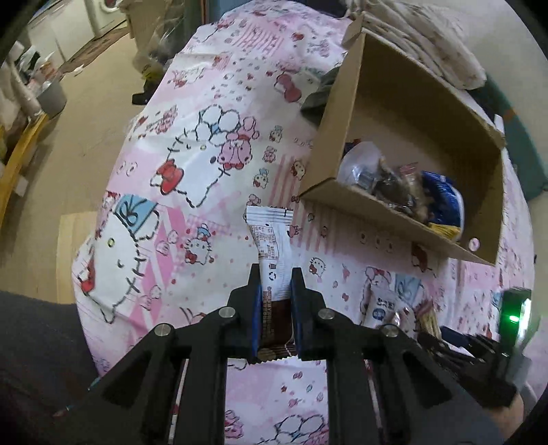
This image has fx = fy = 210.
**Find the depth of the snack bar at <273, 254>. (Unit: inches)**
4.4

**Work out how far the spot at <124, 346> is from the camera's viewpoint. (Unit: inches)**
5.4

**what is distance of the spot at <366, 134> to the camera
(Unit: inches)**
9.5

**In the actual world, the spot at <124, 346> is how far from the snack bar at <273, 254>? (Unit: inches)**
7.1

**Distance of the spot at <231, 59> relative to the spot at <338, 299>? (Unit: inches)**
15.3

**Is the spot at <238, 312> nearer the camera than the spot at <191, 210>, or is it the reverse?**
spot at <238, 312>

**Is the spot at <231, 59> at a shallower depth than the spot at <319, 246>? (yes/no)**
No

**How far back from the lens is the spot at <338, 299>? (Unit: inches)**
7.9

